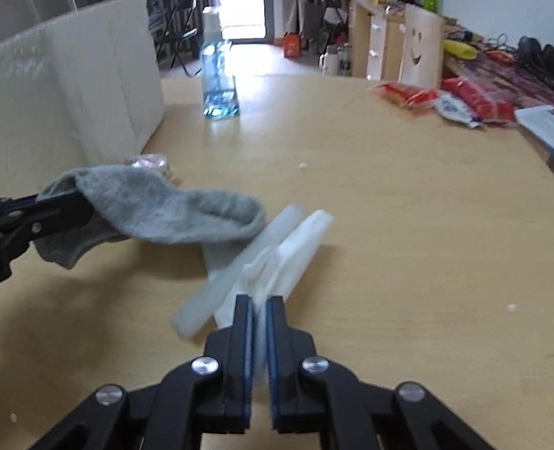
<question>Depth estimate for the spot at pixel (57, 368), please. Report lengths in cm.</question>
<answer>13.9 cm</answer>
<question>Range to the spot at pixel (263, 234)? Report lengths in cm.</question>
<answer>20.1 cm</answer>
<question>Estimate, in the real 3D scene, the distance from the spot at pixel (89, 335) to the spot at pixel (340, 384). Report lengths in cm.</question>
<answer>15.9 cm</answer>
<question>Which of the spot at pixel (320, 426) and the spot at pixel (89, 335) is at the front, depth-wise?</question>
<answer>the spot at pixel (320, 426)</answer>
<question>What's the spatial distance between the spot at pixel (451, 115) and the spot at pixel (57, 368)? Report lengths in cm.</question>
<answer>47.2 cm</answer>
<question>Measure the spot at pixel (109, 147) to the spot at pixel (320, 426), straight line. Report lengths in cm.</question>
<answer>24.2 cm</answer>
